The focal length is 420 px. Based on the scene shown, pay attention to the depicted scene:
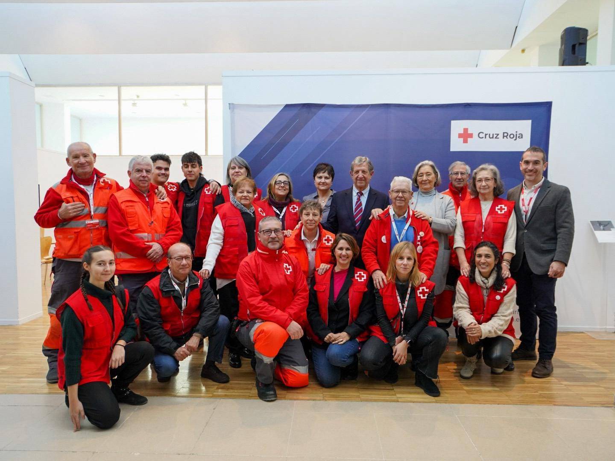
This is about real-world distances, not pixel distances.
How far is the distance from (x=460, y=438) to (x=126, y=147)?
911 cm

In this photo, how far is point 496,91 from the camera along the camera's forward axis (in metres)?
4.10

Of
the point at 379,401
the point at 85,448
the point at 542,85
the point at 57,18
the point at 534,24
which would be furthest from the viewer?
the point at 57,18

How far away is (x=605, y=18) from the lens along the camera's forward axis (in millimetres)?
4461

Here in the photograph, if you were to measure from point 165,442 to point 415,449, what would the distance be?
129cm

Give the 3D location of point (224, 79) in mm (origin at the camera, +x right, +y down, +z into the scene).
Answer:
(-853, -1558, 4285)

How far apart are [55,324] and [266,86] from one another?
283cm

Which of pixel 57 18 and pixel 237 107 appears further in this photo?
pixel 57 18

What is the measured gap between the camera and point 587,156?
4.08 metres

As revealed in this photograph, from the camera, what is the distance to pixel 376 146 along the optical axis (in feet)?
13.8

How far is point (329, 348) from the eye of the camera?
2877 millimetres

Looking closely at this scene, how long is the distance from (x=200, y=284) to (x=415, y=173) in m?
1.90

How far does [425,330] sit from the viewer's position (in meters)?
2.90

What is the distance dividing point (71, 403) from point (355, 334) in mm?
1748

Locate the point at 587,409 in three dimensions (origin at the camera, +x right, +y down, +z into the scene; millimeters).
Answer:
(1733, 1107, 2566)

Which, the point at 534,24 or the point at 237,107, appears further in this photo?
the point at 534,24

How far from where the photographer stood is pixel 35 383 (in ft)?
9.60

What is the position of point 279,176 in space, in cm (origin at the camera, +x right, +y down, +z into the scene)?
(-23, -43, 334)

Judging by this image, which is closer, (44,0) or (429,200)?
(429,200)

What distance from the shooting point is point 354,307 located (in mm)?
2951

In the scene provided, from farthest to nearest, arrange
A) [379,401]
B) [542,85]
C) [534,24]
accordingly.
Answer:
[534,24]
[542,85]
[379,401]

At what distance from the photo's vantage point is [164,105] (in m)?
8.92

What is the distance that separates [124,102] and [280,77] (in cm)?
593
